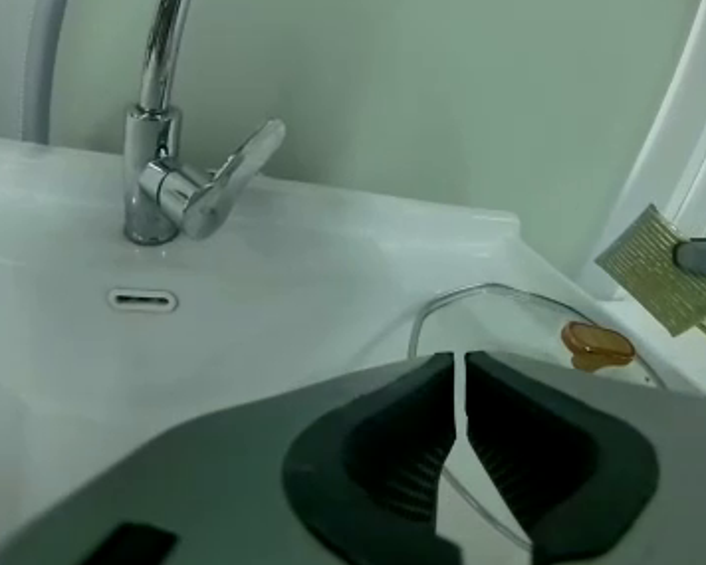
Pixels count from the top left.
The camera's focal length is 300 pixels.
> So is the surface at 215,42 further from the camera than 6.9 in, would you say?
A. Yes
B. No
A
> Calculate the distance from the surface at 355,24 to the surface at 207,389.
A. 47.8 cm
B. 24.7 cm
A
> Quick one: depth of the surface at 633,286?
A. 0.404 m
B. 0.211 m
B
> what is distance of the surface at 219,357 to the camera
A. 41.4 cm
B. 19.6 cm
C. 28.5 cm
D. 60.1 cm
C
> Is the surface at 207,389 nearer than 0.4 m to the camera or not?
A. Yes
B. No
A
